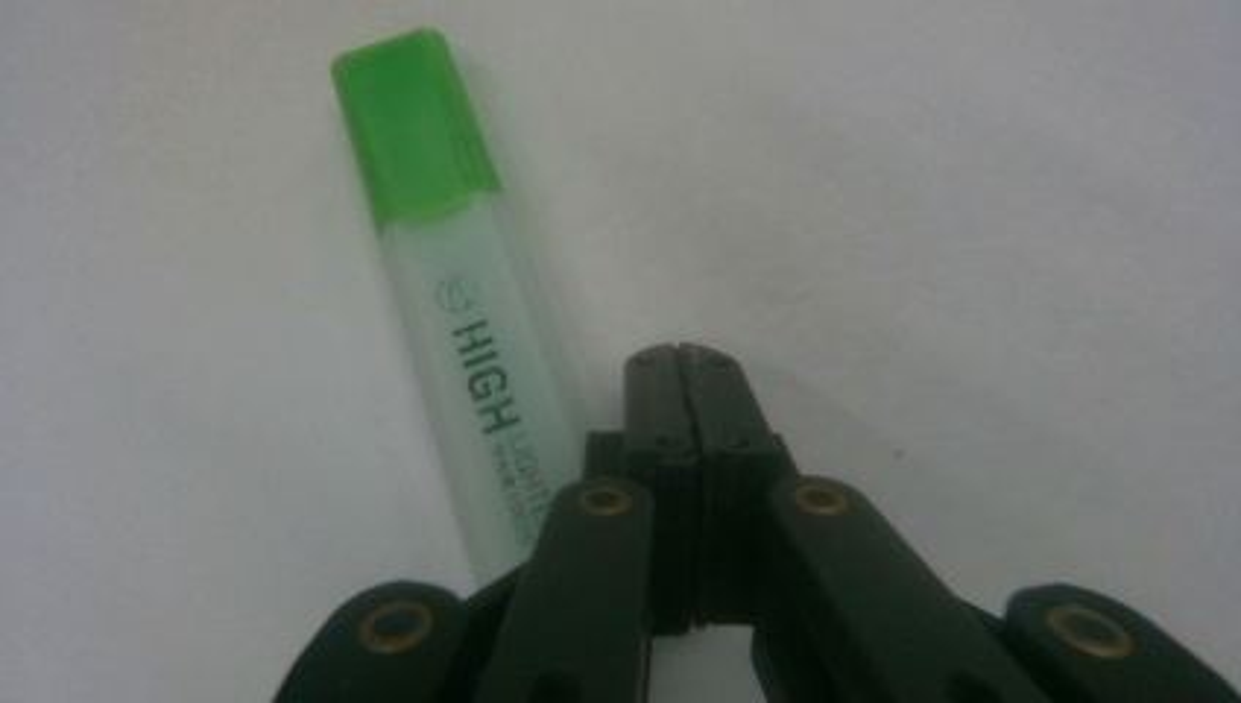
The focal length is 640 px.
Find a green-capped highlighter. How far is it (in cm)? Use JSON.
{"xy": [504, 417], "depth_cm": 11.0}
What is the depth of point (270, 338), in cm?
12.1
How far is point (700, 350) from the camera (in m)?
0.12
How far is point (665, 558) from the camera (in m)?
0.07
